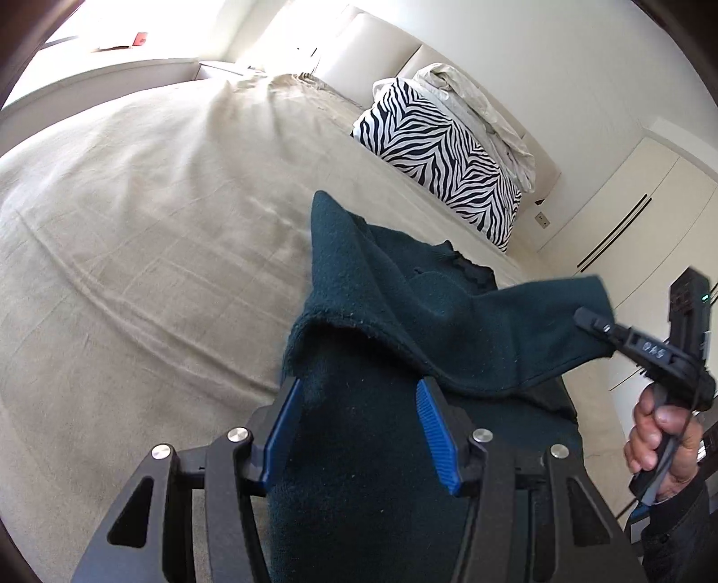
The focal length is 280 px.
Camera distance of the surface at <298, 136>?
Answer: 38.1 centimeters
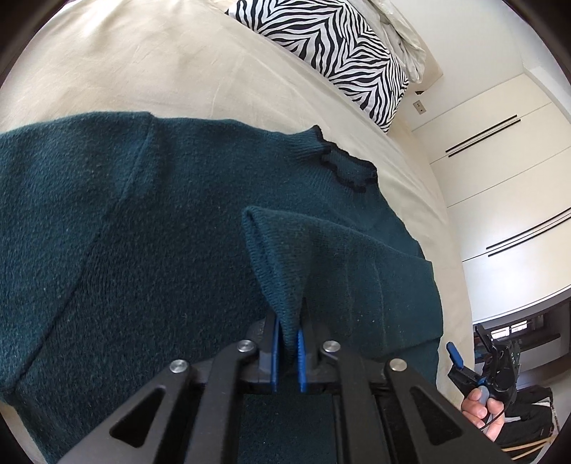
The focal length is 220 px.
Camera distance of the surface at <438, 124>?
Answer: 155.1 centimeters
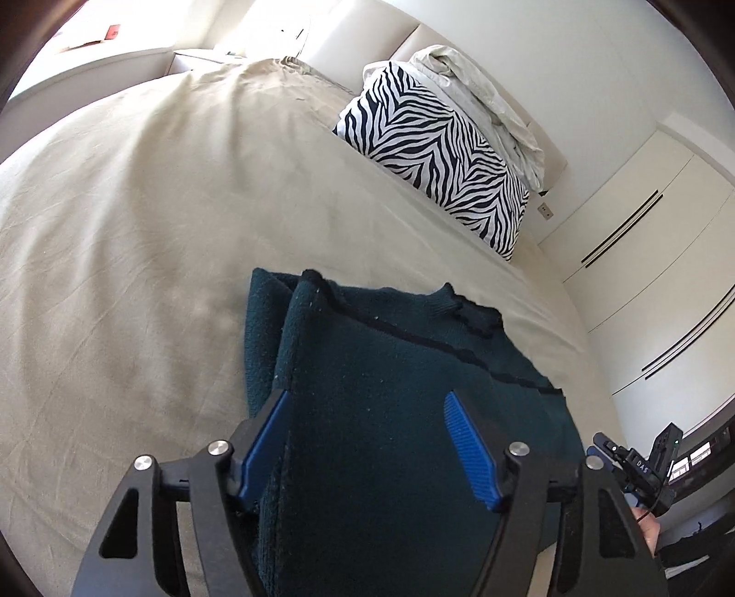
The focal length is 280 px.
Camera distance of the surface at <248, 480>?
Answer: 6.3 centimeters
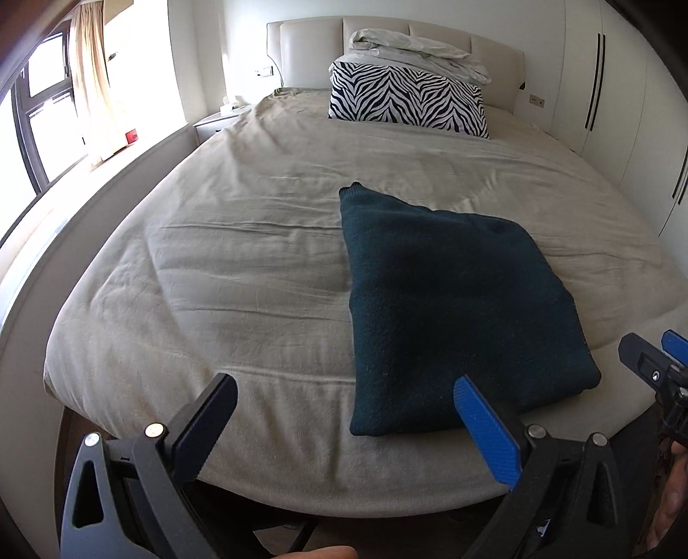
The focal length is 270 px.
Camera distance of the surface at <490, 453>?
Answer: 6.7 centimeters
